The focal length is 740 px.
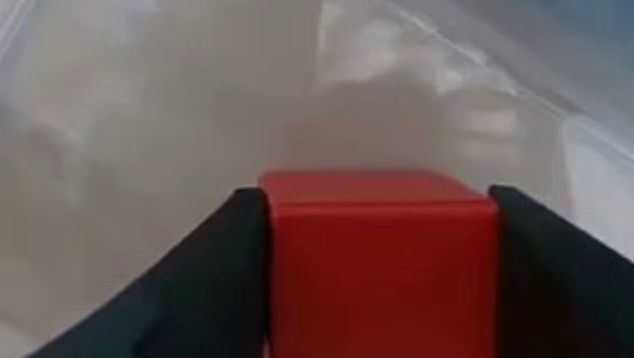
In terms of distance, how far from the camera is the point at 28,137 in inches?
4.70

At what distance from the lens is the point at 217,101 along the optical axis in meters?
0.122

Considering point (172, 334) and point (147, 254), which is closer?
point (172, 334)

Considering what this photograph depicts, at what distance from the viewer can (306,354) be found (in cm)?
9.8

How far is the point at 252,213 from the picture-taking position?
3.84 inches

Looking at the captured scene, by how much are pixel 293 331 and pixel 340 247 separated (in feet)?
0.041

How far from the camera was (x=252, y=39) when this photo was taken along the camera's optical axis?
121 millimetres

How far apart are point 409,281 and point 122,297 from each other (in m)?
0.039

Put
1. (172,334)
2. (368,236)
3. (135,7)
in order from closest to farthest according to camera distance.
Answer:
(172,334) → (368,236) → (135,7)

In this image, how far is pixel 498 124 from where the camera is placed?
129mm

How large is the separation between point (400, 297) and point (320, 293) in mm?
10

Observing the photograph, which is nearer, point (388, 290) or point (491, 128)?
point (388, 290)

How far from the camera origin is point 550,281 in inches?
3.20

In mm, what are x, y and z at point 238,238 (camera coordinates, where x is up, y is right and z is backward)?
(-7, -9, -88)

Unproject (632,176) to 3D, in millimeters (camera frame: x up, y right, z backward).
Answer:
(1, 56, -133)

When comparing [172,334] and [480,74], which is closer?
[172,334]

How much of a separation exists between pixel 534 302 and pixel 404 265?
0.069 ft

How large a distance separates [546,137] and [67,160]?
0.081 metres

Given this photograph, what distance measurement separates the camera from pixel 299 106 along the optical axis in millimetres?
124

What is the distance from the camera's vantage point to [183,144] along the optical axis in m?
0.123

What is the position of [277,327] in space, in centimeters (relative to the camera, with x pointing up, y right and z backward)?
(-1.9, -0.5, -9.7)

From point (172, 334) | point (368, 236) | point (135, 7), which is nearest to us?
point (172, 334)
